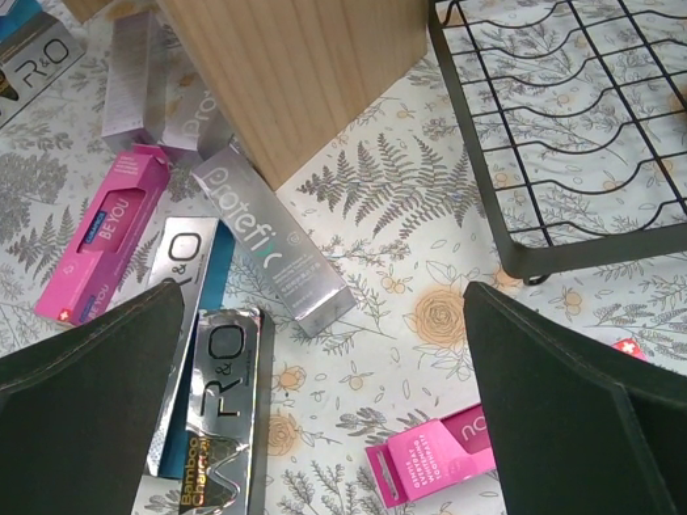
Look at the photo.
<question>The pink box at (81, 287) never gets reached by a sideways scan starting at the image centre if the scan goes which way, right or left?
A. left
B. right</question>
<answer>B.</answer>
<question>Swinging the camera right or left: which one points it more away from the pink box at (81, 287)?
A. right
B. left</question>
<answer>A.</answer>
